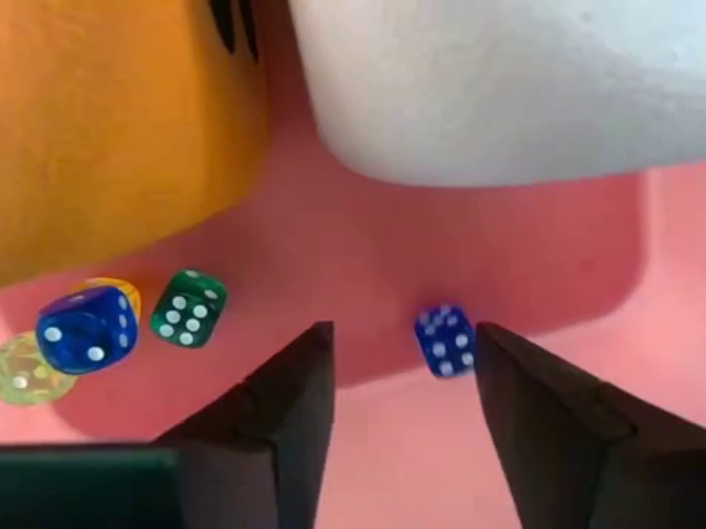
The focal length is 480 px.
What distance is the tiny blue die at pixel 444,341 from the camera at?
Around 12.1 centimeters.
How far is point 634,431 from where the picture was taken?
That's 6.1 centimeters.
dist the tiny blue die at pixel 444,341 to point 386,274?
The distance is about 2.3 centimeters.
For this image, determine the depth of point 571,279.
The depth is 13.0 centimeters.
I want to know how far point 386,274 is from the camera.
Somewhere near 12.5 centimeters.
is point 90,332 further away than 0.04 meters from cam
yes
